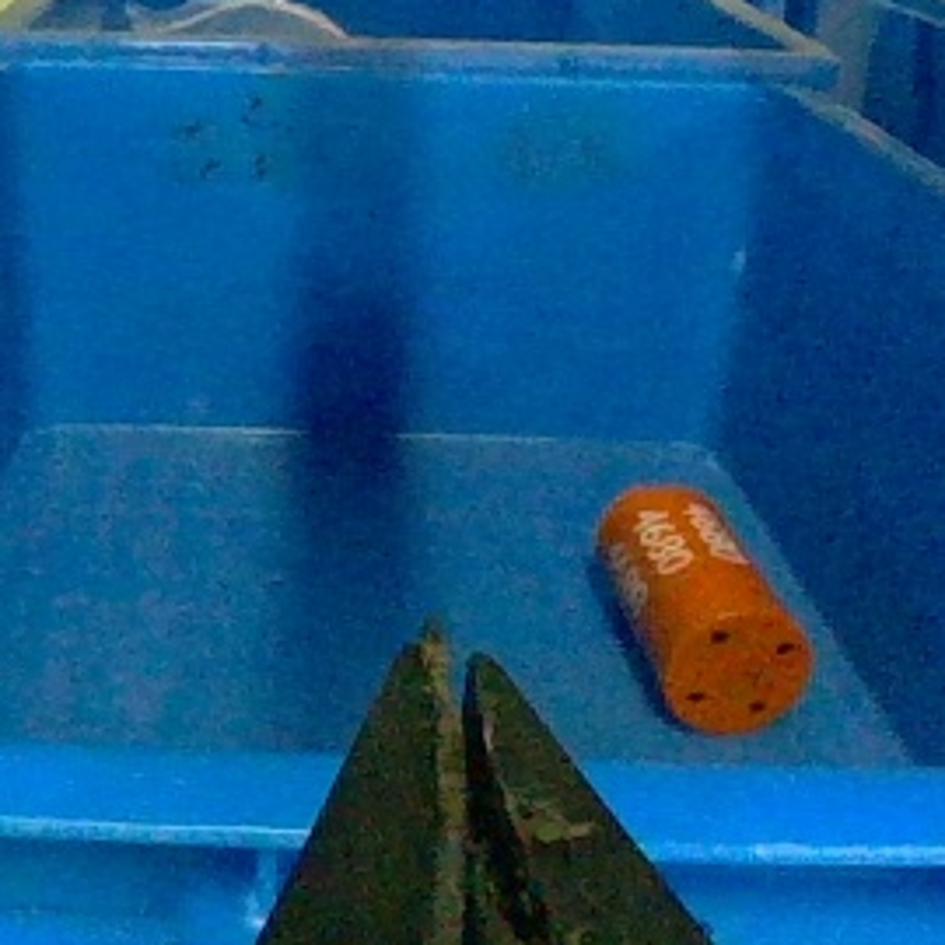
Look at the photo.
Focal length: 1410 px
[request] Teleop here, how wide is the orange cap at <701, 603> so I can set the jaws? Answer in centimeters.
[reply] Approximately 4.5cm.
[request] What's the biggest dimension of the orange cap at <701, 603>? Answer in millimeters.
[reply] Approximately 81mm.
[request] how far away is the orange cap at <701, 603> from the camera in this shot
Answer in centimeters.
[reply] Approximately 41.1cm.
